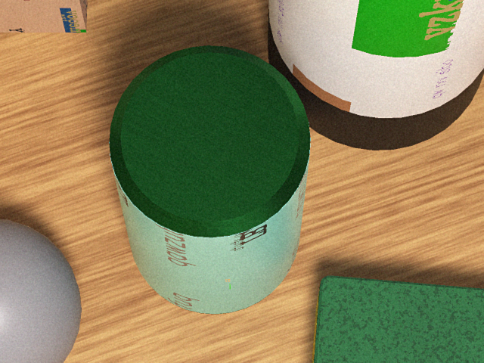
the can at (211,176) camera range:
0.59 m
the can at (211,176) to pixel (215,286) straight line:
0.08 m
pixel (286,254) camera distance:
0.66 m
